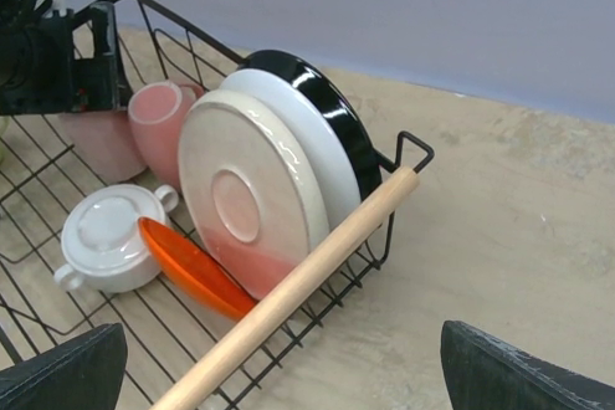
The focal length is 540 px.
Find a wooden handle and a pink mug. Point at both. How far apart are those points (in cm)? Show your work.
Wooden handle: at (323, 261), depth ≈ 34.7 cm
Pink mug: at (159, 106), depth ≈ 54.4 cm
Offset across the image ≈ 20.1 cm
Depth offset = 54.4 - 34.7 = 19.7 cm
Total distance = √(offset across the image² + depth offset²) = √(20.1² + 19.7²) = 28.1 cm
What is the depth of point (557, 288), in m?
0.509
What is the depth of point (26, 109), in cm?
48.3
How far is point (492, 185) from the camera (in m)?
0.580
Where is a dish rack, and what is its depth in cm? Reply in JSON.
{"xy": [5, 211], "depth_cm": 66.2}
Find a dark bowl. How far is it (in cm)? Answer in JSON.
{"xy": [272, 62], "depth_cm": 45.7}
